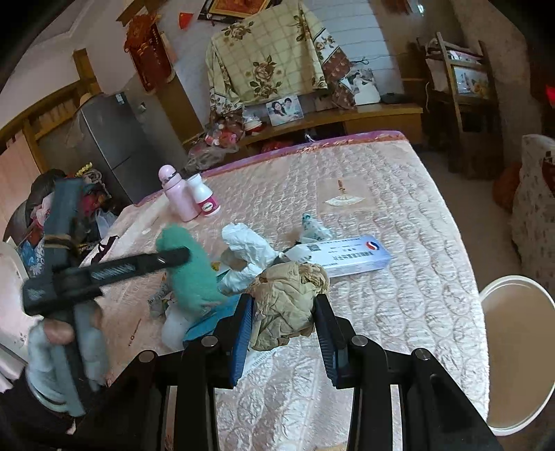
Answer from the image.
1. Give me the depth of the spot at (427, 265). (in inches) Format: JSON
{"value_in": 8.6}
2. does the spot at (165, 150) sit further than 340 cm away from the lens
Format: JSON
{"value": false}
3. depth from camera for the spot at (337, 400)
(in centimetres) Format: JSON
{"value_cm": 15.3}
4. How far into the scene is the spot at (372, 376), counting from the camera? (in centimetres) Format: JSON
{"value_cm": 5.5}
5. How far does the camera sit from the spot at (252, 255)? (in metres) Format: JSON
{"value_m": 0.246}
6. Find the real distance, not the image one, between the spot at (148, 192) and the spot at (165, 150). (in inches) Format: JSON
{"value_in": 24.7}
